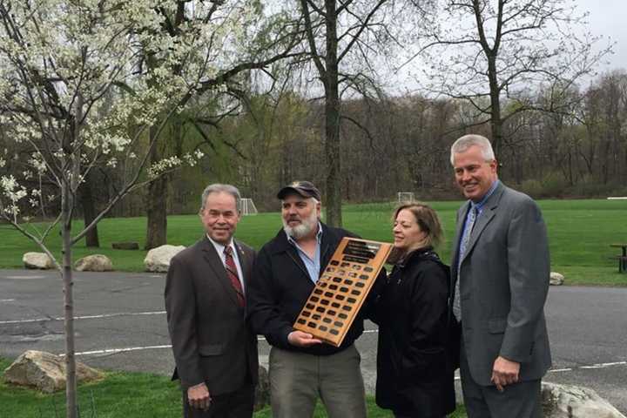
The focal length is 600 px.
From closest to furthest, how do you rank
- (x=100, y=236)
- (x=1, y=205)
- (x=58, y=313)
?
(x=1, y=205), (x=58, y=313), (x=100, y=236)

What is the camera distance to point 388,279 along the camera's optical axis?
3766 millimetres

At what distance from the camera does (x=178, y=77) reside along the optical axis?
5.04 metres

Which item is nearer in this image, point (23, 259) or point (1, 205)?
point (1, 205)

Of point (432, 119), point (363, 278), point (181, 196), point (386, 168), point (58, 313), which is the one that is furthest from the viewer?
point (181, 196)

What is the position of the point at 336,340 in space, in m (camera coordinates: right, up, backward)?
(0.12, -0.70, -3.22)

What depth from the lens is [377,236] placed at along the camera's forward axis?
31.5m

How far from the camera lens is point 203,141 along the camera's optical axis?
87.1 ft

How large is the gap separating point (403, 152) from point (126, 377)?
42.6 ft

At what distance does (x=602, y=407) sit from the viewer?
446 centimetres

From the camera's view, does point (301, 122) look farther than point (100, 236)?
No

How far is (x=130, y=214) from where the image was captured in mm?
74500

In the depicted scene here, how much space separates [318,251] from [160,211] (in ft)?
77.3

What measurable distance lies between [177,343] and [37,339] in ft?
21.9

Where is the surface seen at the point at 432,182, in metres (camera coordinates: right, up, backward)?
(3.79, 0.85, -19.14)

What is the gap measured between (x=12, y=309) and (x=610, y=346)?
10646 millimetres

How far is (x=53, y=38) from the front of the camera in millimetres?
4285

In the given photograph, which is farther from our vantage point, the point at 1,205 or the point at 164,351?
the point at 164,351

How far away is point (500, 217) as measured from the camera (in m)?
3.28

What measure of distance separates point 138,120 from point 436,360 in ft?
11.8

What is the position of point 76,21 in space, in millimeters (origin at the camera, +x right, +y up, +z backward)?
(-1652, 1307, -4184)

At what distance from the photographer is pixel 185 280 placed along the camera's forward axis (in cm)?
354

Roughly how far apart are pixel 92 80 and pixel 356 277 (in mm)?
2564
